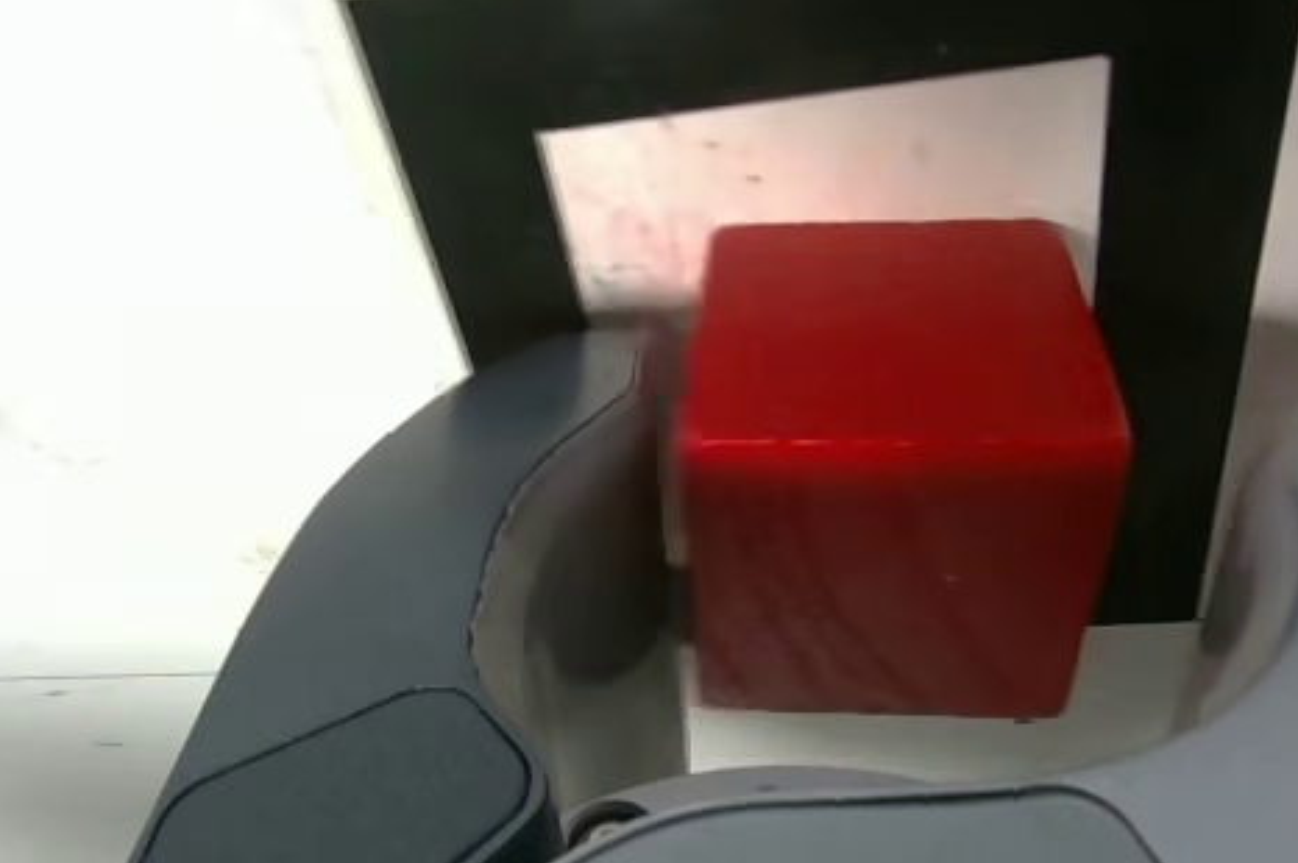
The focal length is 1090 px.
Query: Before I do anything, I need to know how wide the red cube is. Use centimetres. Leave out the unit.
Result: 3.9
Query: What is the distance between the camera and the red cube, in centimetres? Leave out the unit.
Result: 9.6
